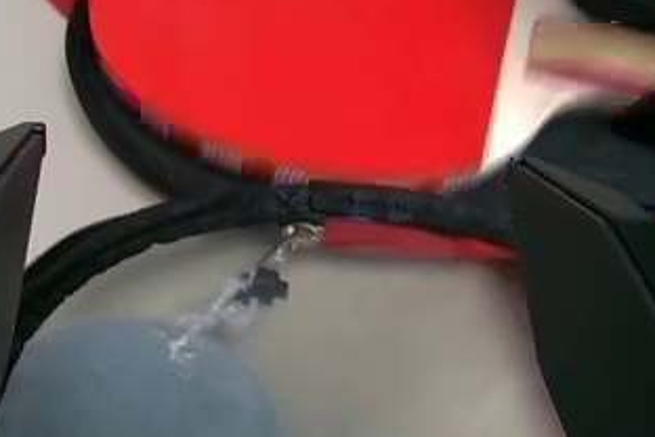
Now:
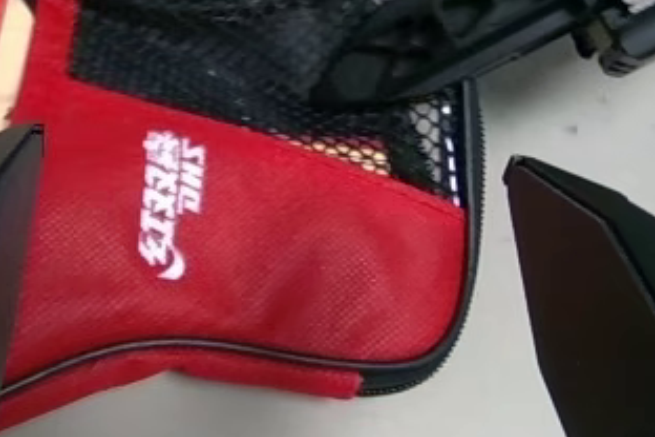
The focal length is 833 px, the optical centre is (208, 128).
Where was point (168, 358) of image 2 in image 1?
hidden
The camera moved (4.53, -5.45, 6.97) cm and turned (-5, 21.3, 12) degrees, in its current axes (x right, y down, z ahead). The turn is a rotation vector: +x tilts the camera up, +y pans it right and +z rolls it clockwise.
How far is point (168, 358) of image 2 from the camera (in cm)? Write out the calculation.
Match in image 1: hidden, so can't triangulate
Depth by eye ≈ 19.5 cm
